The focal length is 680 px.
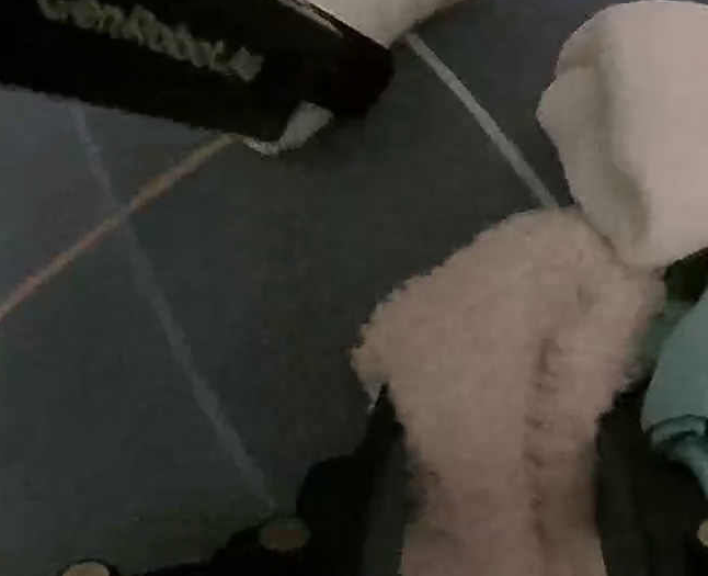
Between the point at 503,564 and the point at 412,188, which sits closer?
the point at 503,564

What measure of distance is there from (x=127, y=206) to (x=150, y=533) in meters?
0.083

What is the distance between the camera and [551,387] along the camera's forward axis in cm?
11.3

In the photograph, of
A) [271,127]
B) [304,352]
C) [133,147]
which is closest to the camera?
[271,127]

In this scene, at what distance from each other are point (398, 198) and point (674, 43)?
0.077m

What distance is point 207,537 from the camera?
14.8 cm

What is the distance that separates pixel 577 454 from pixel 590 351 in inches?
0.73

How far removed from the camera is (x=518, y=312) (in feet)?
0.385

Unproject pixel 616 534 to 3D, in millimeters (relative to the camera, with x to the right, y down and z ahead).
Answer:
(36, 36, 86)

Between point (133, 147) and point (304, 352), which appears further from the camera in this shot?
point (133, 147)

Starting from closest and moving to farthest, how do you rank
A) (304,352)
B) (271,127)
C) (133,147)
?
(271,127), (304,352), (133,147)

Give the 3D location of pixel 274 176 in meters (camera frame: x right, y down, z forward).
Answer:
(-0.021, -0.028, 0.169)

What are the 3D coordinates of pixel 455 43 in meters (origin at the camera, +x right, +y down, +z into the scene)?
(0.026, -0.066, 0.172)

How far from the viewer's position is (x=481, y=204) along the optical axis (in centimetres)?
15.8

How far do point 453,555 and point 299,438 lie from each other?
49 millimetres

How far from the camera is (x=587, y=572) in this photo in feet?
0.364

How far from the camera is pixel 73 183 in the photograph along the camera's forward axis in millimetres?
180

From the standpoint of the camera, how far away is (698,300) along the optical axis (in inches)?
4.50

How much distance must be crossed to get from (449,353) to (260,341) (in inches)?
2.21

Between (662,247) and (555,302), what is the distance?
0.072 feet

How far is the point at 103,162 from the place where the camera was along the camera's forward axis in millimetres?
180

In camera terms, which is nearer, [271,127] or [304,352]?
[271,127]

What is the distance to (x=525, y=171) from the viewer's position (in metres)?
0.158
